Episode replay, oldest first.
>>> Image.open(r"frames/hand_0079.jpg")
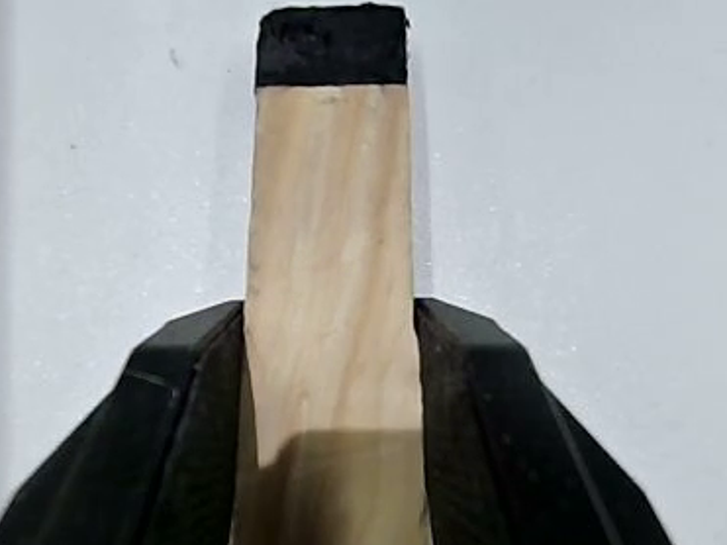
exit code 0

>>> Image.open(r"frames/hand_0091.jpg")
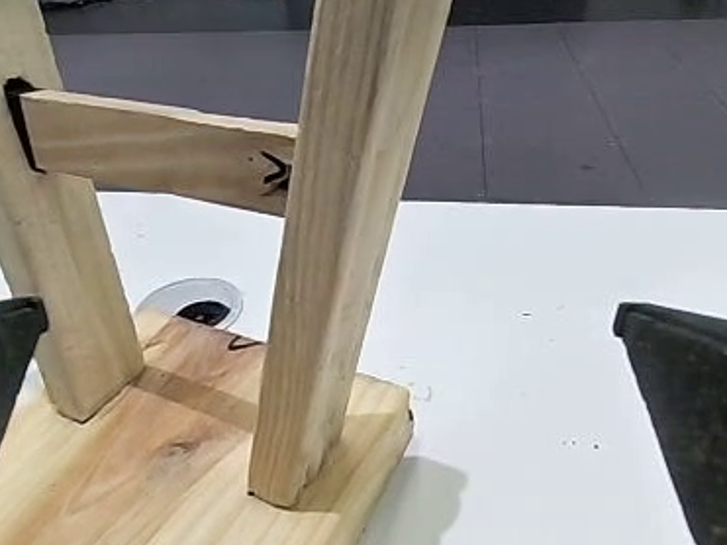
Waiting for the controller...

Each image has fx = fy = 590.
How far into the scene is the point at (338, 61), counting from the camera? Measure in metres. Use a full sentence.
The camera sees the point at (338, 61) at a depth of 0.122 m.
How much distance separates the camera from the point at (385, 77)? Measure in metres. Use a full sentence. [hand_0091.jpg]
Looking through the camera, the point at (385, 77) is about 0.121 m away.
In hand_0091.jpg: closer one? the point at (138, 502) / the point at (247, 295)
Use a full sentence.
Weighing the point at (138, 502) against the point at (247, 295) for camera distance, the nearer is the point at (138, 502).
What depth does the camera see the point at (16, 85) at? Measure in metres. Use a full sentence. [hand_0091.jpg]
The camera sees the point at (16, 85) at a depth of 0.171 m.
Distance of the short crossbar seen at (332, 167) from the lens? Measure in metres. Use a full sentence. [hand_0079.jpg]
The camera is separated from the short crossbar seen at (332, 167) by 0.100 m.
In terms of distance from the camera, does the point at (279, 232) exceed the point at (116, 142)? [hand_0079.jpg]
No.
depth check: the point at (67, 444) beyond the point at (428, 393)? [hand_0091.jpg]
No.
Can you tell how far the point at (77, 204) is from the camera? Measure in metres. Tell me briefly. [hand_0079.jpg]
The depth of the point at (77, 204) is 0.114 m.
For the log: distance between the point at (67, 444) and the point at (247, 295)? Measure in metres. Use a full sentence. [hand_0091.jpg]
As the crow flies, the point at (67, 444) to the point at (247, 295) is 0.131 m.
